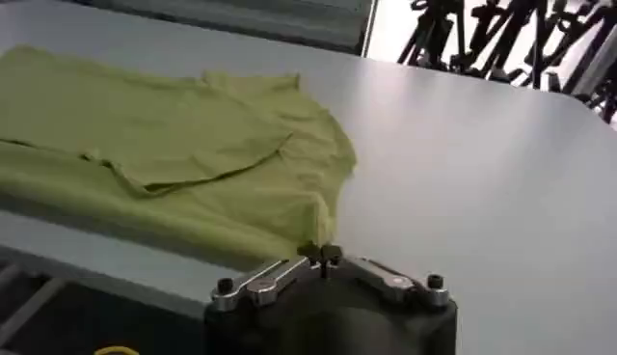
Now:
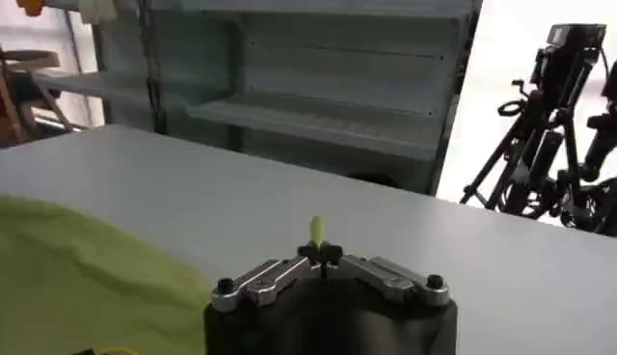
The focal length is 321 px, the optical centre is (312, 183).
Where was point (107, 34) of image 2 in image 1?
out of view
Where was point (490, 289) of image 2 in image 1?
[382, 93]
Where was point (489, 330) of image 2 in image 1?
[378, 106]
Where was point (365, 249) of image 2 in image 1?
[304, 76]
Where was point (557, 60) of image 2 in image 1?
out of view
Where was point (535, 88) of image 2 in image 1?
out of view
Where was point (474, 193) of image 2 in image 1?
hidden
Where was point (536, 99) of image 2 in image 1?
out of view
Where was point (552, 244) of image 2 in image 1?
[425, 77]
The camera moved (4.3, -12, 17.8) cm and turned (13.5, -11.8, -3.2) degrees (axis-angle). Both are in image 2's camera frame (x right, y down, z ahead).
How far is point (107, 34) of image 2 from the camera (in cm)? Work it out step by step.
In image 1: out of view, so can't triangulate
Depth: about 170.0 cm
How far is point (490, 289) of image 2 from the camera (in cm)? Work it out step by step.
In image 1: (382, 93)
Lens distortion: small
With the camera's turn undone = (382, 93) rotated by (-13.5, 11.8, 3.2) degrees = (455, 174)
Parallax in y = 174 - 289 = -115 px
Pixels from centre = 174 - 183 = -9 px
Depth = (focal length * move down - pixels from centre * move ahead) / parallax = (321 * (-12) - (-9) * 17.8) / (-115) = (-3852 - (-160.2)) / (-115) = -3691.8 / (-115) = 32.1 cm
